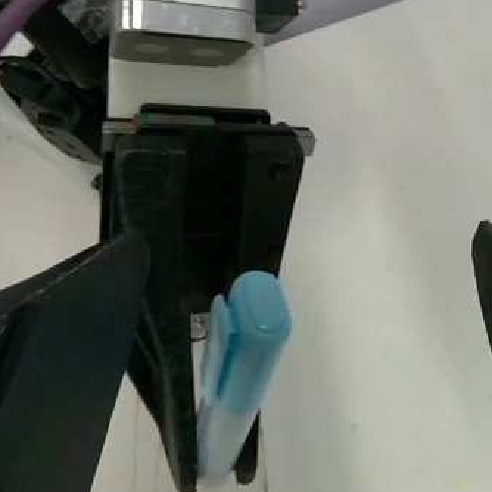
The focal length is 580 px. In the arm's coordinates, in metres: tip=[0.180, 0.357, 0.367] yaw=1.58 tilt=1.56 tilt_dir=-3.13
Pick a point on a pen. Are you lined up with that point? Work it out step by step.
Pen: pixel (249, 324)
Going straight down, the gripper lands at: (444, 488)
Offset right in the image ≈ -0.019 m
Offset up in the image ≈ -0.017 m, ignoring height (the point only appears above the landing spot because of the viewpoint)
Image right, in the arm's axes = (cos(yaw), sin(yaw)) = (cos(1.58), sin(1.58)) = (-0.009, 1.000)
Image up, in the arm's axes = (-sin(yaw), cos(yaw)) = (-1.000, -0.009)
Move = offset right · image right + offset up · image up = -0.019 · (-0.009, 1.000) + (-0.017) · (-1.000, -0.009) = (0.017, -0.019) m
New position = tip + move = (0.180, 0.357) + (0.017, -0.019) = (0.197, 0.338) m
Length of the move = √(0.017² + (-0.019)²) = 0.025 m
Lined up (within 0.02 m)? 0.025 ≥ 0.02, so no
